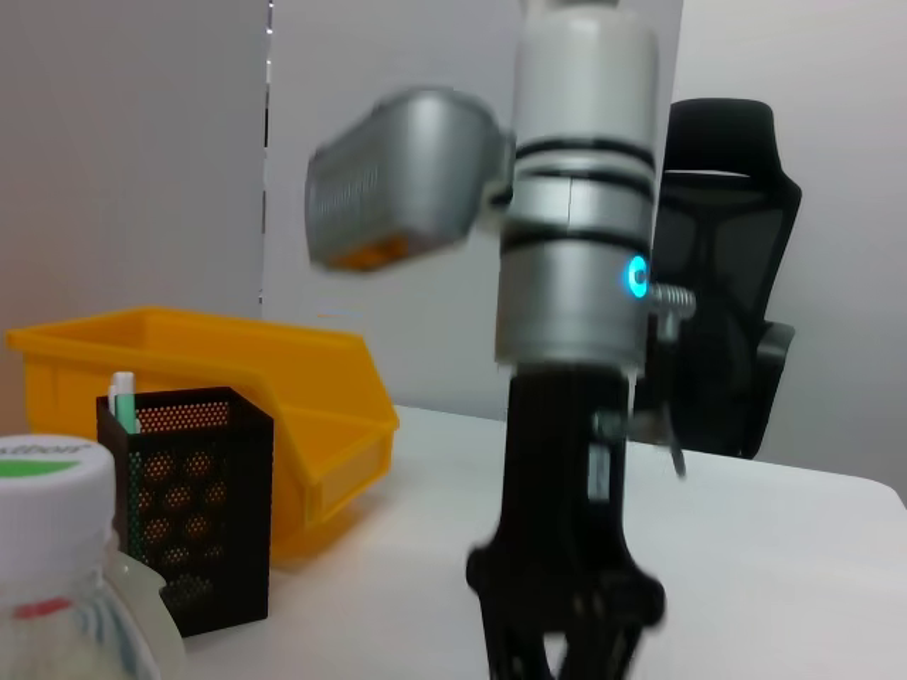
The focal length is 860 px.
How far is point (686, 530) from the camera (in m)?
0.617
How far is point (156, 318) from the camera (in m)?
0.658
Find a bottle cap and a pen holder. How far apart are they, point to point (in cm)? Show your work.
Bottle cap: pixel (58, 482), depth ≈ 15.5 cm
Pen holder: pixel (193, 475), depth ≈ 41.5 cm
Gap in the image plane ≈ 6.4 cm
Depth gap = 41.5 − 15.5 = 26.0 cm
Distance = √(gap in the image plane² + depth gap²) = √(6.4² + 26.0²) = 26.8 cm
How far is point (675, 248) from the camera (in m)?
2.273
